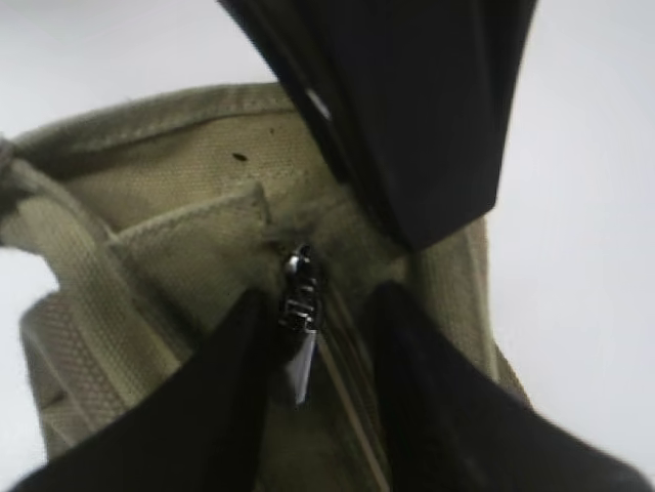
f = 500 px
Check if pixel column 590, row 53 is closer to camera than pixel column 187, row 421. No
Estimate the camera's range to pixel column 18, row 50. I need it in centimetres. 25.6
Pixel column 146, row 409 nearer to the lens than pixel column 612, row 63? Yes
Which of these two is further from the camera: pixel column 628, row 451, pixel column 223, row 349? pixel column 628, row 451
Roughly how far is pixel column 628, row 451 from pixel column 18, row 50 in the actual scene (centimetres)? 43.9
